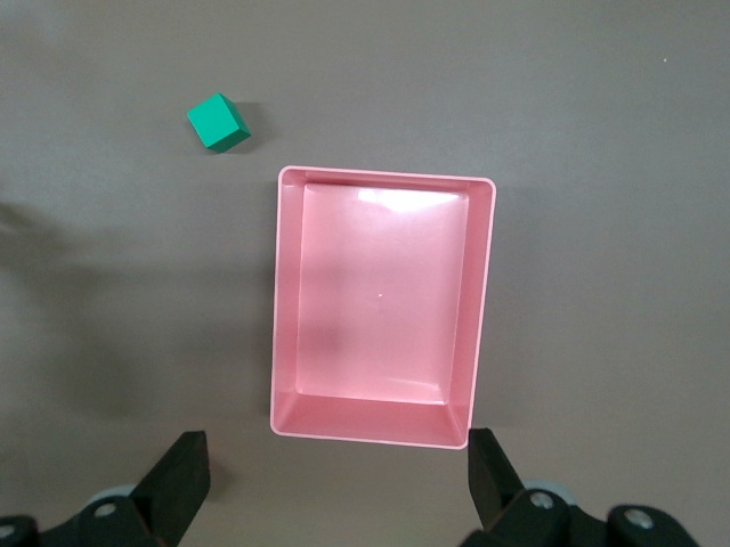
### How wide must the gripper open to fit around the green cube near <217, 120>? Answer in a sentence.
I'd estimate 5.5 cm.

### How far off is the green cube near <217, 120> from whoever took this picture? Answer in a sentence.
It's about 54.0 cm away.

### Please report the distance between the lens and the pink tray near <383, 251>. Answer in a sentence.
It's roughly 60.3 cm from the lens.

